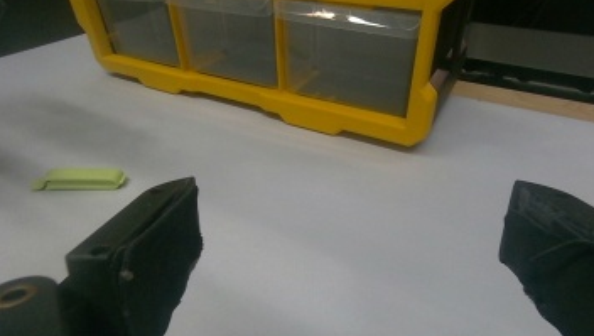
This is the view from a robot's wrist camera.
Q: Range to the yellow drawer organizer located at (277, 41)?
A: Around 12.3 in.
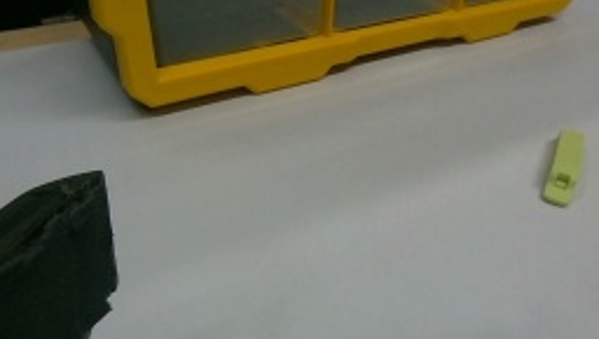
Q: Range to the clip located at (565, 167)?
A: Around 10.1 in.
